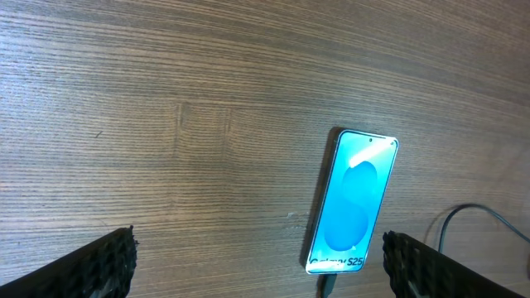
**Question:** What is the longest dimension of the phone at (363, 154)?
**Answer:** about 0.145 metres

